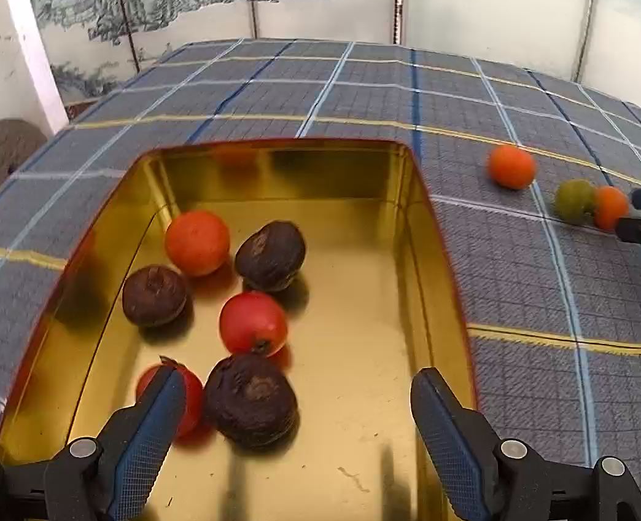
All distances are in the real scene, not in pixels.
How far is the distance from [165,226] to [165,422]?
181 millimetres

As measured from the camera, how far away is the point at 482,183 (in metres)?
0.279

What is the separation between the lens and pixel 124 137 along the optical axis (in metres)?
0.352

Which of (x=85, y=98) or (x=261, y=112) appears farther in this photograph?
(x=85, y=98)

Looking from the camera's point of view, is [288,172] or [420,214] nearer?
[420,214]

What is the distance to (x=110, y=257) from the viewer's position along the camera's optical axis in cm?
19.3

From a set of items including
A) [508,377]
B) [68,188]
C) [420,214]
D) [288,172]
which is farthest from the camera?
[68,188]

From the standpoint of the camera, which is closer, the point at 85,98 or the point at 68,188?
the point at 68,188

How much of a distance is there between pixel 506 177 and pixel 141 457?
11.25 inches

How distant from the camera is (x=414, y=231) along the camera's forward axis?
0.209 m

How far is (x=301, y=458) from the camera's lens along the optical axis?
0.145 metres

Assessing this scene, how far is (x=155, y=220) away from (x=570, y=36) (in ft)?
3.367

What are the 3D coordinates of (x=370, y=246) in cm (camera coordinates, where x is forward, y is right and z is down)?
(22.9, 3.1, -0.8)

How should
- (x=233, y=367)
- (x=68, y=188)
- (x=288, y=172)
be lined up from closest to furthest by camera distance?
(x=233, y=367) → (x=288, y=172) → (x=68, y=188)

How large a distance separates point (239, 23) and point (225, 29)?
0.055m

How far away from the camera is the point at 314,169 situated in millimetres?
240

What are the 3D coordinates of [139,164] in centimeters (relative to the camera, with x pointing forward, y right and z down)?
(21.7, -11.6, -6.3)

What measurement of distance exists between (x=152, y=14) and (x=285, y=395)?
1.385m

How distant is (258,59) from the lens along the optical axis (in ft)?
1.684

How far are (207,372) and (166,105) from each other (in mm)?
361

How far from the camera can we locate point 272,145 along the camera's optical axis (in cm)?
22.6

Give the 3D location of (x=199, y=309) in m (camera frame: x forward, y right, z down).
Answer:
(0.200, -0.067, 0.027)

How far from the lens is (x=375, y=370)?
0.174m
